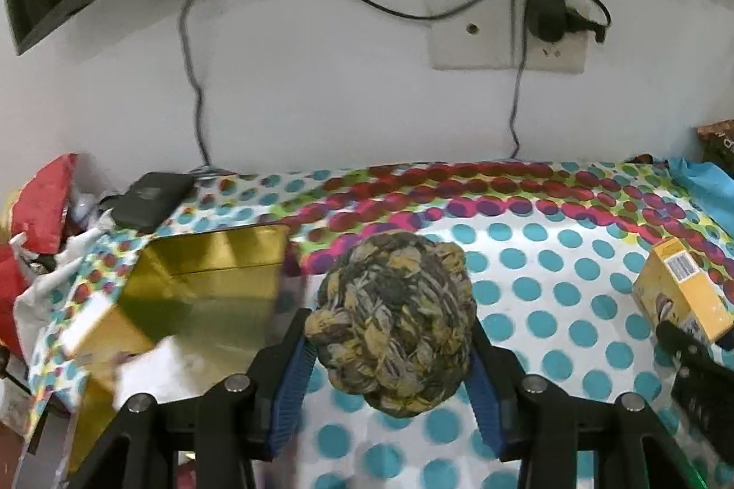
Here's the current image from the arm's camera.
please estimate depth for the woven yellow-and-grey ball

Somewhere near 8.1 centimetres.

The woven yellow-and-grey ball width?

About 4.5 centimetres.

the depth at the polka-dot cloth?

About 16.4 centimetres.

